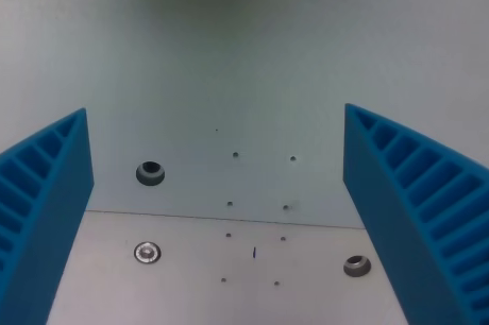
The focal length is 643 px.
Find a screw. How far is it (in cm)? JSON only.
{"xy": [148, 252], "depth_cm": 43.8}
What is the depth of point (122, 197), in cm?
41.9
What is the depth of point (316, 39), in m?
0.376
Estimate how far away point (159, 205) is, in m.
0.422
